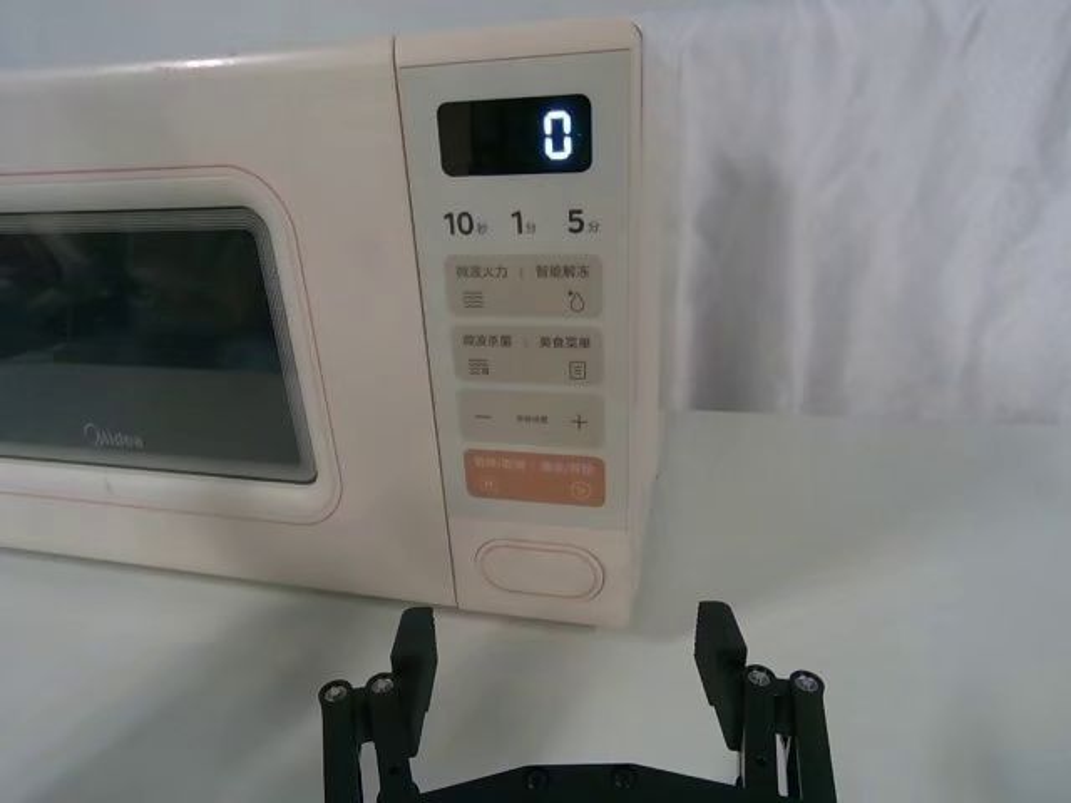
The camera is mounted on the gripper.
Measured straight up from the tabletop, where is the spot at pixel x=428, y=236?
It's 18.6 centimeters up.

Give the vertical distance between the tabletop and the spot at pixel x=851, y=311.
Its height is 6.1 centimeters.

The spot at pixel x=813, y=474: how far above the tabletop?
It's 0.0 centimeters up.

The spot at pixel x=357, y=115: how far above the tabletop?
Its height is 22.8 centimeters.

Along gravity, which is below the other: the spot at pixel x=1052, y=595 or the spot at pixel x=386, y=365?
The spot at pixel x=1052, y=595 is lower.

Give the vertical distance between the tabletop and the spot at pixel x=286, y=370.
It's 12.8 centimeters up.

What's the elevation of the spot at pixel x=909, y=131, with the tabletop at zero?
Its height is 20.2 centimeters.

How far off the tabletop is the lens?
It's 22.7 centimeters up.

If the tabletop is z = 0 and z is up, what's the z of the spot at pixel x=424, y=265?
Its height is 17.5 centimeters.

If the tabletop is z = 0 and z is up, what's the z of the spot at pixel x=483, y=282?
Its height is 17.0 centimeters.

